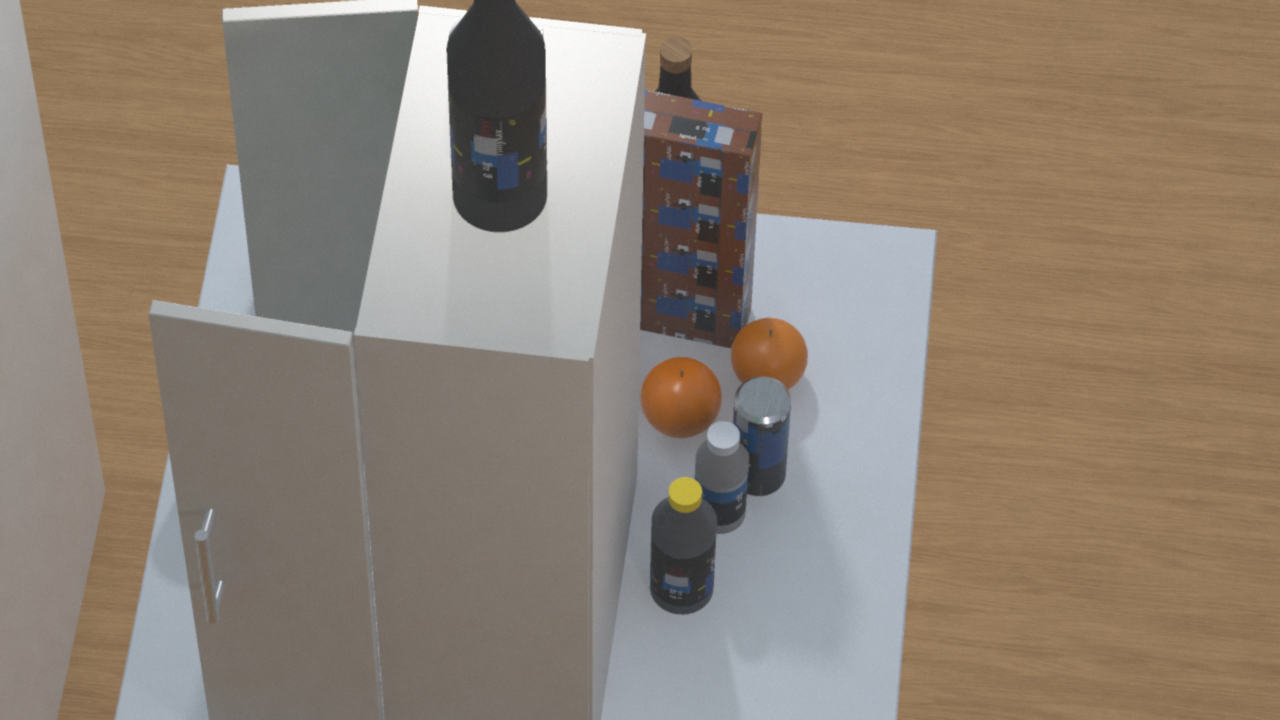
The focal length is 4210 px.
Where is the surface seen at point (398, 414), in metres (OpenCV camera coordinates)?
(-0.193, 0.044, 3.372)

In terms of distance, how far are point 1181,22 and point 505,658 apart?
1.84 m

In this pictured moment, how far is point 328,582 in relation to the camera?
11.769 ft

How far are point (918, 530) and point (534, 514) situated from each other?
136.3 cm

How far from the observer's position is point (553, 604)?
11.767 ft

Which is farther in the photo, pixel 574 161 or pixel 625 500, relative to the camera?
pixel 625 500

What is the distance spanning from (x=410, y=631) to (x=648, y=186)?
20.49 inches

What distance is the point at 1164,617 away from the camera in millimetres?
4711

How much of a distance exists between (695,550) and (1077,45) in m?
1.52

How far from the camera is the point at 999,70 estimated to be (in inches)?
202.56

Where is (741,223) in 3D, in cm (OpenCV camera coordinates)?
(9.5, -12.7, 393.3)

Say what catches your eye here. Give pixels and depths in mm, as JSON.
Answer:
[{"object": "can", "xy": [763, 431], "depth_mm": 3913}]

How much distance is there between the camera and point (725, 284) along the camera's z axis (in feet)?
13.19

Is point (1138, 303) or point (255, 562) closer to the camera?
point (255, 562)

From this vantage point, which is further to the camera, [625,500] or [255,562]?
[625,500]

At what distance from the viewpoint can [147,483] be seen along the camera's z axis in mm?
4795

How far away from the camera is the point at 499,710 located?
375.0cm

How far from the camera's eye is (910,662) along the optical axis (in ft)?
15.34
